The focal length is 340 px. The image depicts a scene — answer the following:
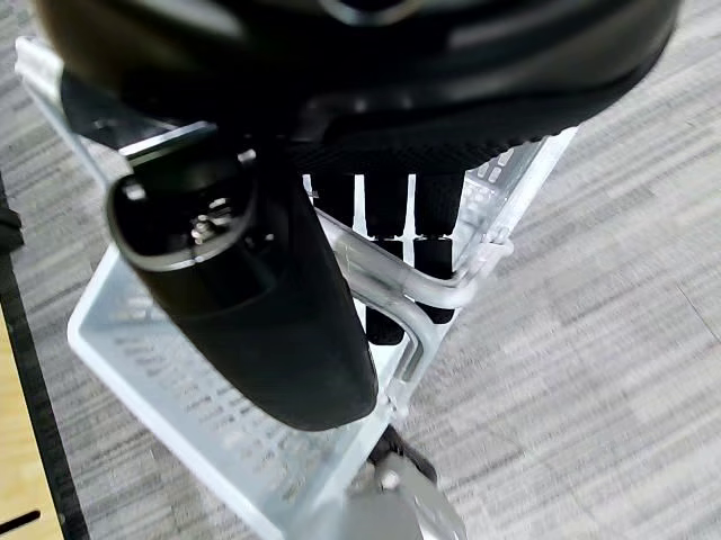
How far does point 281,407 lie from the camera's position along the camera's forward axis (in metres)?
0.074

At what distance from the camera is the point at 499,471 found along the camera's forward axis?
552 mm

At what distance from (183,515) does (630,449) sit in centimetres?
75.4

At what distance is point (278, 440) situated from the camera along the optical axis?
0.981ft

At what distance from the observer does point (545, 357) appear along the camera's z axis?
0.581m

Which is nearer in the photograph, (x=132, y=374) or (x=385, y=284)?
(x=385, y=284)

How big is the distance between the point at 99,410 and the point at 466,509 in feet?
2.243

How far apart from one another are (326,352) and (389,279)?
0.038 meters

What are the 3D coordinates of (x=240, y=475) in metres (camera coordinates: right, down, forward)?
(-0.089, 0.146, 0.253)

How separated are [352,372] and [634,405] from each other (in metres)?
0.680

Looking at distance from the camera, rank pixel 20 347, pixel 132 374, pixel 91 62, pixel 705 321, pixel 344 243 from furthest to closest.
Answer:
pixel 20 347, pixel 705 321, pixel 132 374, pixel 344 243, pixel 91 62

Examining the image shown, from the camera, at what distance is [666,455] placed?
1.739 ft

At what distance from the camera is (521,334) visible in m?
0.593

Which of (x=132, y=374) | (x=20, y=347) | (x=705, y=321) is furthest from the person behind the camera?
(x=20, y=347)

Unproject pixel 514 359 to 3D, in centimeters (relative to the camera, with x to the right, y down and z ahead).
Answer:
(26.7, 13.7, 58.6)

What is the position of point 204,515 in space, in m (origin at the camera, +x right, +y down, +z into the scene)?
(-0.268, 0.408, 0.586)

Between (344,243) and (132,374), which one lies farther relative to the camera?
(132,374)

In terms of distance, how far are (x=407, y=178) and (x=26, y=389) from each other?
2.807 feet

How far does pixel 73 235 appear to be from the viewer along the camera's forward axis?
0.734 meters

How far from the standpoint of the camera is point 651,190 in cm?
61.9

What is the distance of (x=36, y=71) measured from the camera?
5.56 inches

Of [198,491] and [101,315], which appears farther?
[198,491]

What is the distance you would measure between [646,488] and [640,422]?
0.326 ft
